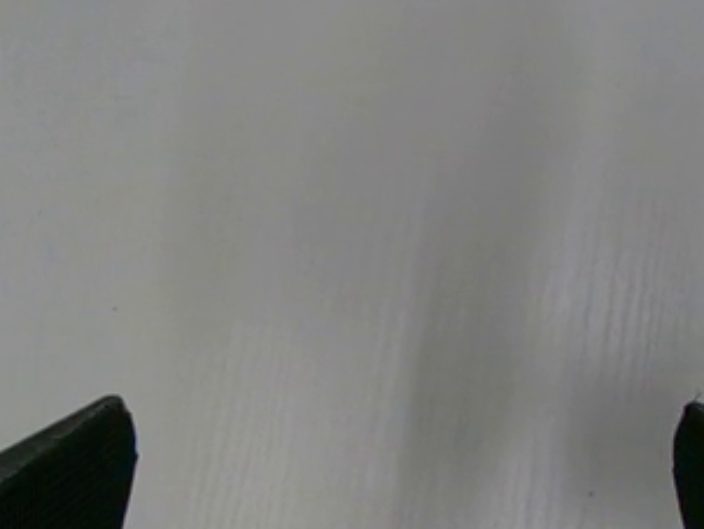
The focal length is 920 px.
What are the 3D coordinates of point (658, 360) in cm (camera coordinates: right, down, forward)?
(8.5, 2.6, 24.6)

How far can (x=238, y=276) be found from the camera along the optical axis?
11.64 inches

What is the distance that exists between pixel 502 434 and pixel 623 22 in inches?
4.83

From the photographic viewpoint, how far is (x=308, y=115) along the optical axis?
29.1 cm

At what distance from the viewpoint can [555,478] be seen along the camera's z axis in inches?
10.00

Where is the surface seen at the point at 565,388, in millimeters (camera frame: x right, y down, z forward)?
(61, 35, 255)

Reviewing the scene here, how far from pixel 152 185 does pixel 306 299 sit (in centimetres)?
6.8

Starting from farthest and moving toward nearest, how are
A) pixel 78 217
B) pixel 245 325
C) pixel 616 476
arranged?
pixel 78 217, pixel 245 325, pixel 616 476

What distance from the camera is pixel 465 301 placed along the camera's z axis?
26.8cm

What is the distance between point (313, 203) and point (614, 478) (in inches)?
4.82

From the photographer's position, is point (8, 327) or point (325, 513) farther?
point (8, 327)

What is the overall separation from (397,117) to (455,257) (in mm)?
47

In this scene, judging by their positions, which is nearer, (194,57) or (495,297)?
(495,297)

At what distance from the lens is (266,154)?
296 mm

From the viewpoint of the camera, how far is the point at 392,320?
27.6 centimetres

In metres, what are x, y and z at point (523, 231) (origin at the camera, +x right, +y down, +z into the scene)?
(0.050, -0.009, 0.263)

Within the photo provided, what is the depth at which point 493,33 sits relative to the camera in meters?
0.271

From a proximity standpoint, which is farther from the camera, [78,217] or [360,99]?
[78,217]

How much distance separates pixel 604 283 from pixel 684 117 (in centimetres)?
5.1

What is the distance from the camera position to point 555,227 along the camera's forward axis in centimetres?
26.0

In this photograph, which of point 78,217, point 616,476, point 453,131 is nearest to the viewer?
point 616,476

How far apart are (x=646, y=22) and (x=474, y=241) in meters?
0.078

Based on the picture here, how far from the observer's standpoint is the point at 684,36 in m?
0.251
